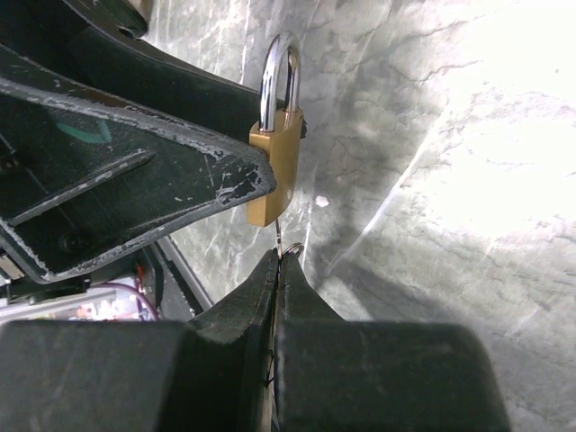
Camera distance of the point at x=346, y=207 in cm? 14.3 centimetres
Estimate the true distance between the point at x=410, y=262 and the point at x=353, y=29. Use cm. 8.6 centimetres
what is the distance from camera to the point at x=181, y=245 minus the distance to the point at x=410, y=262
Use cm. 21.9 centimetres
